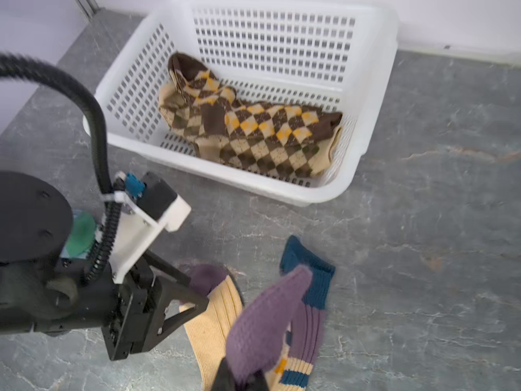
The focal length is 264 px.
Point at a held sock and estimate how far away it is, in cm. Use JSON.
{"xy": [265, 321], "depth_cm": 8.6}
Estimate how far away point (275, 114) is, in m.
0.386
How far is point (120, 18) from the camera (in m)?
0.618
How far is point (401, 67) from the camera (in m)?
0.405
